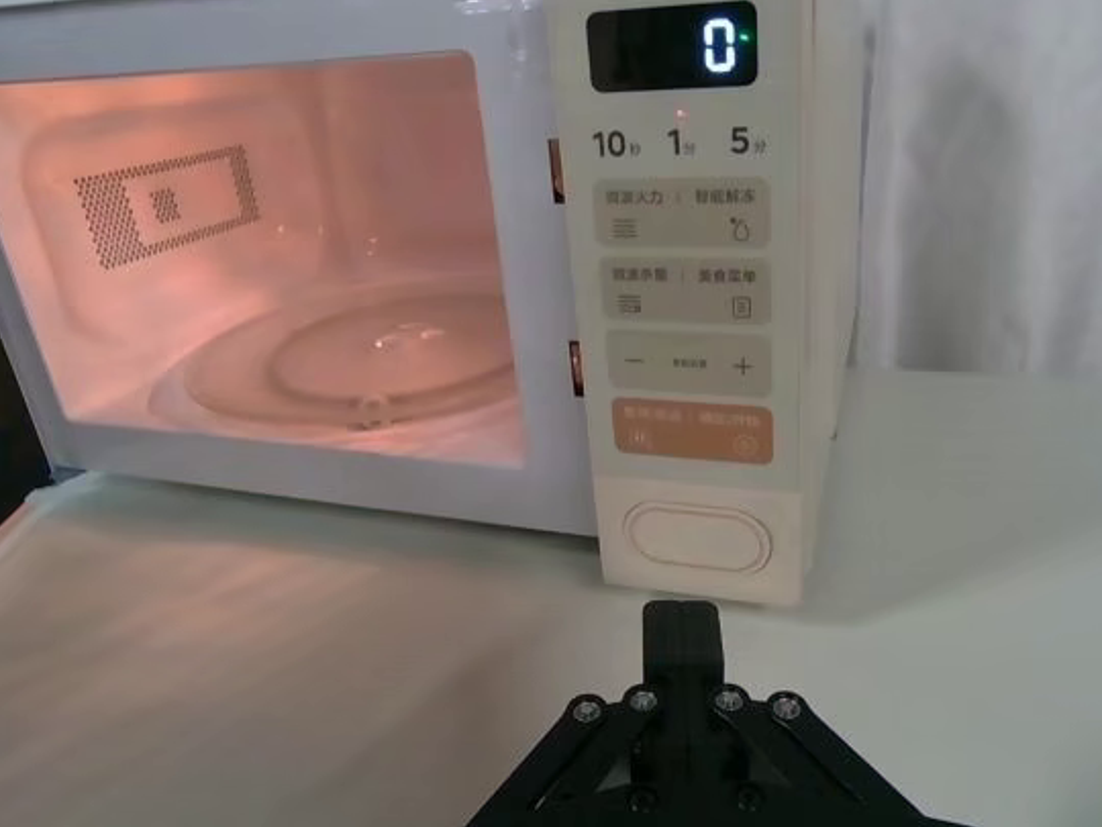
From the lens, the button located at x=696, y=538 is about 30.8 cm away.
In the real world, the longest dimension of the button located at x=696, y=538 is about 5.7 cm.
